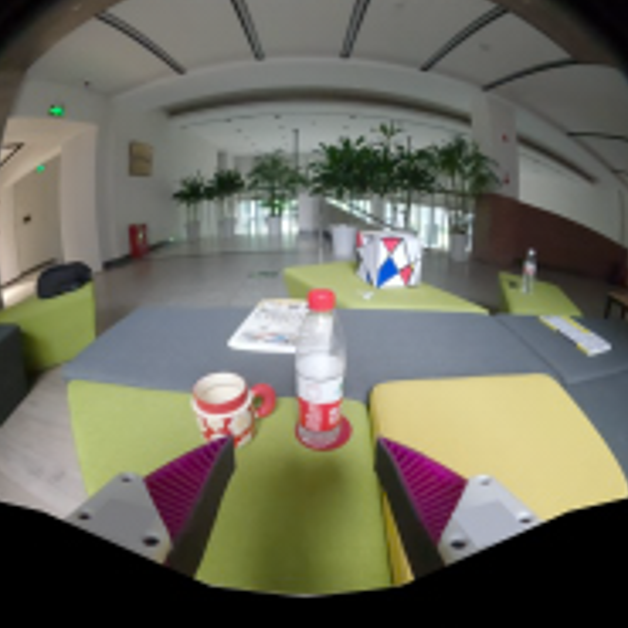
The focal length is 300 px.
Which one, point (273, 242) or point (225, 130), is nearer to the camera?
point (273, 242)

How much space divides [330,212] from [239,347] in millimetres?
5569

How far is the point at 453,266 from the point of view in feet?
12.769

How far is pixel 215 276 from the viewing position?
313.5 centimetres

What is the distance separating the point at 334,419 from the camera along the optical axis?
39.4 cm

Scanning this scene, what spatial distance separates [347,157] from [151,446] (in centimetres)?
384.6

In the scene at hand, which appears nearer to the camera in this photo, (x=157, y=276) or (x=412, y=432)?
(x=412, y=432)

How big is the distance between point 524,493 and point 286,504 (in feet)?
1.024

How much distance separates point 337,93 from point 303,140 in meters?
2.764

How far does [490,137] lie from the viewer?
11.363 ft

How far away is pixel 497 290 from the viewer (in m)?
2.869

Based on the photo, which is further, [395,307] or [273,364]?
[395,307]

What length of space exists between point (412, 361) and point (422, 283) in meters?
0.725

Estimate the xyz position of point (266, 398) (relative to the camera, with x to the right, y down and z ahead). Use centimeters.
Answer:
(-7.6, 13.6, 46.2)

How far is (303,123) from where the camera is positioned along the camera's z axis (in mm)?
6237

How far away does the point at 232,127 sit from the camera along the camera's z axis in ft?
19.900

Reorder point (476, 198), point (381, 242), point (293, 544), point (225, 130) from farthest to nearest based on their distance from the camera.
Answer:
point (225, 130) > point (476, 198) > point (381, 242) > point (293, 544)

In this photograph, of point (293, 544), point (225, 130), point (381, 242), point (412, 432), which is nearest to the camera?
point (293, 544)

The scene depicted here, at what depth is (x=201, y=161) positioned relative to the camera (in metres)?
6.678

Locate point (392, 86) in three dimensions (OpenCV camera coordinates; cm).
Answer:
(134.6, -388.1, 376.1)

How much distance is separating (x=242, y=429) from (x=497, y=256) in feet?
16.697

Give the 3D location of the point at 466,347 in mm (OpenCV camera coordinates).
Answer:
(411, 86, 720)

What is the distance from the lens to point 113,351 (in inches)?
26.46
